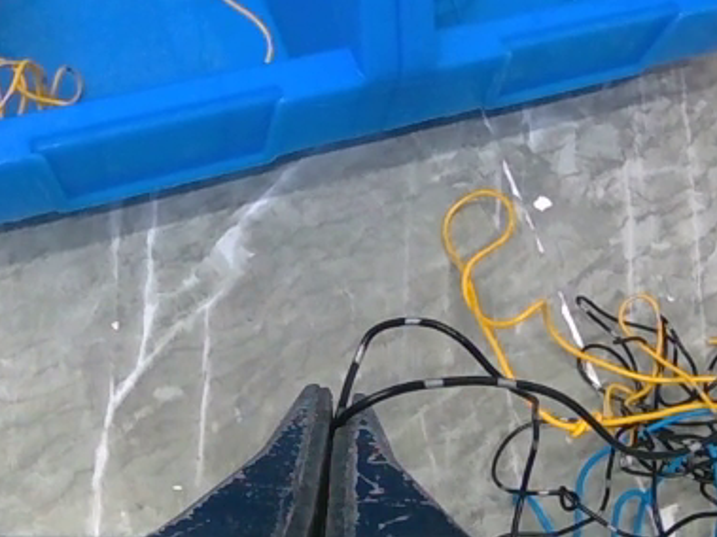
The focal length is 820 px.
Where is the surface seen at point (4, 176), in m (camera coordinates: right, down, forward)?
(-0.100, -0.026, 0.233)

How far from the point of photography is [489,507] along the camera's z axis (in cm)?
26.3

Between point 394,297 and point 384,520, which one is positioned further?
point 394,297

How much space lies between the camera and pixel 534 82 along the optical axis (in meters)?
0.302

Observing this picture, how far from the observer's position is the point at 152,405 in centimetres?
26.1

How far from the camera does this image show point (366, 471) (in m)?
0.100

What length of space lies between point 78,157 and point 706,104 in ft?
0.858

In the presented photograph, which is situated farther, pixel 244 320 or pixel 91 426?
pixel 244 320

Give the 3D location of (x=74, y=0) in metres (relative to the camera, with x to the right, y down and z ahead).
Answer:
(-0.108, -0.102, 0.318)

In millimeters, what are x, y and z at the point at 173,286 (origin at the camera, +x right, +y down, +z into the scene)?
(-63, 6, 279)

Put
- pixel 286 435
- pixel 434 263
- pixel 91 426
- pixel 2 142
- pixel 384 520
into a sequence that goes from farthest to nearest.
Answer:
1. pixel 434 263
2. pixel 91 426
3. pixel 2 142
4. pixel 286 435
5. pixel 384 520

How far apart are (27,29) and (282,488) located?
26.8 centimetres

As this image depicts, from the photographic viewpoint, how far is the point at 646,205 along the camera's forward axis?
326mm

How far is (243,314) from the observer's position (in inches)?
10.98

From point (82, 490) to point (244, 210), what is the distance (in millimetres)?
110

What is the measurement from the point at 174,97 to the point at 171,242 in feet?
0.194

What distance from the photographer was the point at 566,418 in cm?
28.1

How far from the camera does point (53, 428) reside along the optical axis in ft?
0.830

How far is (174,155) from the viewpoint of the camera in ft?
0.849

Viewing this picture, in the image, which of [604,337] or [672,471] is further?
[604,337]

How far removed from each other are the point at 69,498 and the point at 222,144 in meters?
0.119

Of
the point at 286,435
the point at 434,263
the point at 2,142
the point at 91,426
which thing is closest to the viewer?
the point at 286,435

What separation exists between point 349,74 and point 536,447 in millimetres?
138
